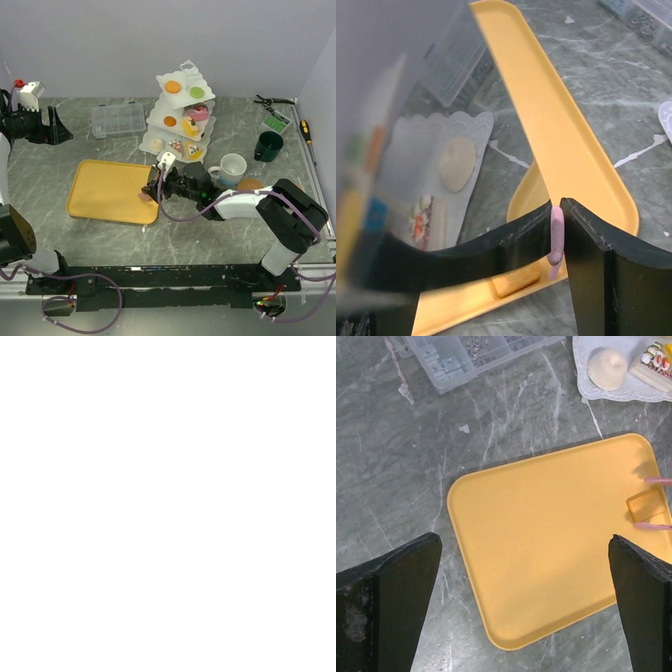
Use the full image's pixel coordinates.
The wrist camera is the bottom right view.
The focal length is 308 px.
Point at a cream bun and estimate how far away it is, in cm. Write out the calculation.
Pixel: (608, 368)
Endpoints: (593, 354), (622, 383)
Span in pixels = sqrt((622 - 593)^2 + (383 - 354)^2) = 41 px
Physical span ≈ 5.7 cm
Distance from the camera = focal length * physical span / span in pixels = 308 * 5.7 / 41 = 42.8 cm
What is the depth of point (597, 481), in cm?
43.6
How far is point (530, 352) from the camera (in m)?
0.416
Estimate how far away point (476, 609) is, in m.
0.373
